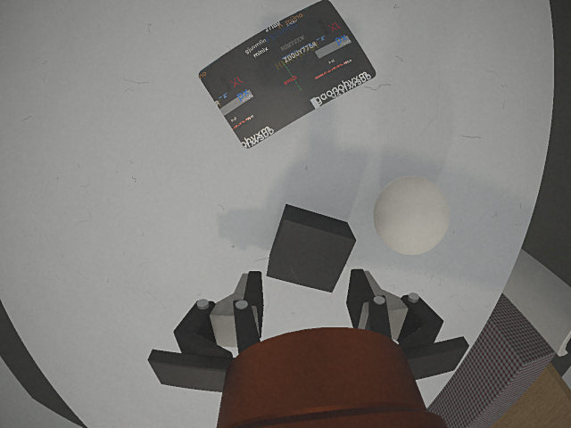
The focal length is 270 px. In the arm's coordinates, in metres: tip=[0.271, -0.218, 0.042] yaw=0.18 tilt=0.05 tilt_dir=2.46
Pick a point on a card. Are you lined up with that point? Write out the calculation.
Card: pixel (286, 72)
Going straight down, the gripper lands at: (304, 265)
Error right in the image ≈ -0.009 m
Error up in the image ≈ 0.101 m
Image right, in the arm's axes = (cos(yaw), sin(yaw)) = (cos(0.18), sin(0.18)) = (0.984, 0.179)
Image up, in the arm's axes = (-sin(yaw), cos(yaw)) = (-0.179, 0.984)
Move = error right × image right + error up × image up = -0.009 × (0.984, 0.179) + 0.101 × (-0.179, 0.984) = (-0.027, 0.098) m
Target = tip + move = (0.271, -0.218) + (-0.027, 0.098) = (0.244, -0.120) m
Length of the move = √((-0.027)² + 0.098²) = 0.102 m
Lined up (within 0.02 m)? 0.102 ≥ 0.02, so no
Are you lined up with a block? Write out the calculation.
Block: pixel (310, 249)
Going straight down, the gripper lands at: (304, 265)
Error right in the image ≈ 0.003 m
Error up in the image ≈ 0.010 m
Image right, in the arm's axes = (cos(yaw), sin(yaw)) = (cos(0.18), sin(0.18)) = (0.984, 0.179)
Image up, in the arm's axes = (-sin(yaw), cos(yaw)) = (-0.179, 0.984)
Move = error right × image right + error up × image up = 0.003 × (0.984, 0.179) + 0.010 × (-0.179, 0.984) = (0.001, 0.010) m
Target = tip + move = (0.271, -0.218) + (0.001, 0.010) = (0.272, -0.208) m
Length of the move = √(0.001² + 0.010²) = 0.010 m
Lined up (within 0.02 m)? 0.010 < 0.02, so yes
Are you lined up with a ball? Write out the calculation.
Ball: pixel (411, 215)
Going straight down, the gripper lands at: (304, 265)
Error right in the image ≈ 0.050 m
Error up in the image ≈ 0.034 m
Image right, in the arm's axes = (cos(yaw), sin(yaw)) = (cos(0.18), sin(0.18)) = (0.984, 0.179)
Image up, in the arm's axes = (-sin(yaw), cos(yaw)) = (-0.179, 0.984)
Move = error right × image right + error up × image up = 0.050 × (0.984, 0.179) + 0.034 × (-0.179, 0.984) = (0.043, 0.042) m
Target = tip + move = (0.271, -0.218) + (0.043, 0.042) = (0.314, -0.176) m
Length of the move = √(0.043² + 0.042²) = 0.060 m
Lined up (within 0.02 m)? 0.060 ≥ 0.02, so no
